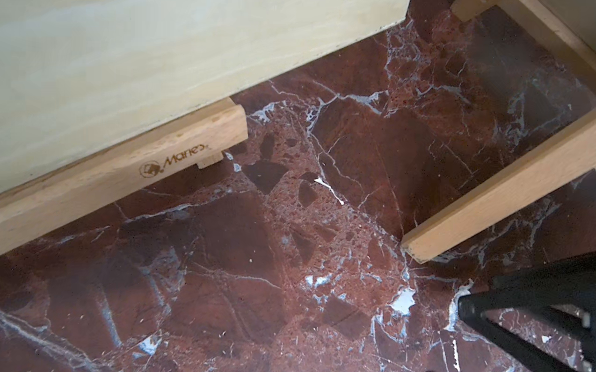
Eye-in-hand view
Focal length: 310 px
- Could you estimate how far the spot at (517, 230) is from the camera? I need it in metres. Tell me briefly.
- Estimated at 0.276 m.
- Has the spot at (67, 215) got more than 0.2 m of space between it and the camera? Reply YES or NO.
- NO
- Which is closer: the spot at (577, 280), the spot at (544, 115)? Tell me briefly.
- The spot at (577, 280), it seems.
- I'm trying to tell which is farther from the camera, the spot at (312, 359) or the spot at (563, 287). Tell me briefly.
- The spot at (312, 359).
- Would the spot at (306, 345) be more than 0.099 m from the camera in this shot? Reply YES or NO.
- YES
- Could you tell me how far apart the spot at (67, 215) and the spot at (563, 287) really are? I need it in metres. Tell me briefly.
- Somewhere around 0.245 m.
